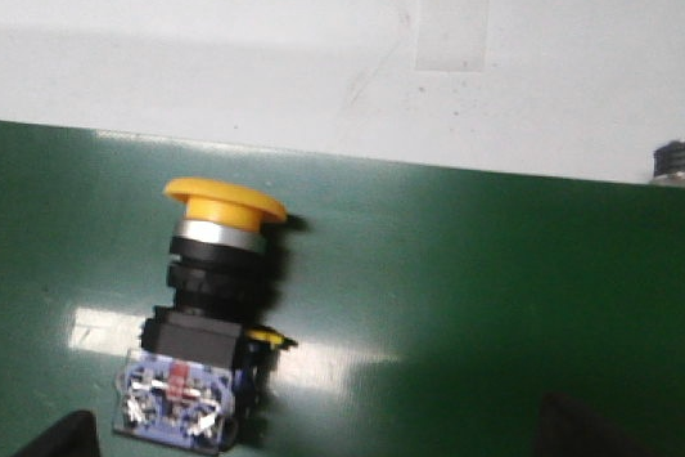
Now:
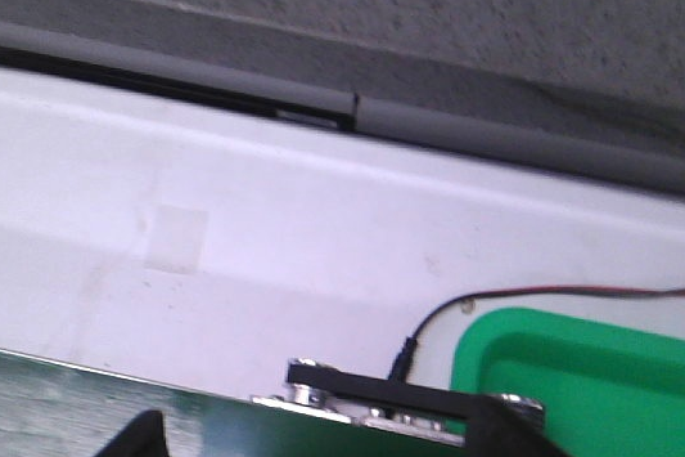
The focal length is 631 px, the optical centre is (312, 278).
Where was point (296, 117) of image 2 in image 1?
out of view
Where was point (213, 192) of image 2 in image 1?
out of view
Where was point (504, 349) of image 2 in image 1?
out of view
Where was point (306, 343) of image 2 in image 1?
[648, 136]
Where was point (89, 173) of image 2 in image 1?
out of view
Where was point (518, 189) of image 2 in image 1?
out of view
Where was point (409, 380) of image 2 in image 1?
out of view
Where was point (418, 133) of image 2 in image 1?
out of view
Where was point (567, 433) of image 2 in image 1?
out of view
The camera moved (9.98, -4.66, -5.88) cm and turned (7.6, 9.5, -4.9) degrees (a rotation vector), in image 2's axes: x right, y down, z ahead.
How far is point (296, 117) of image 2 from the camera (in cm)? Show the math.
Match in image 1: out of view, so can't triangulate
Estimated depth ≈ 39.7 cm
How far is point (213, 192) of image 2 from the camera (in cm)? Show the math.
Match in image 1: out of view, so can't triangulate
Estimated depth ≈ 37.9 cm
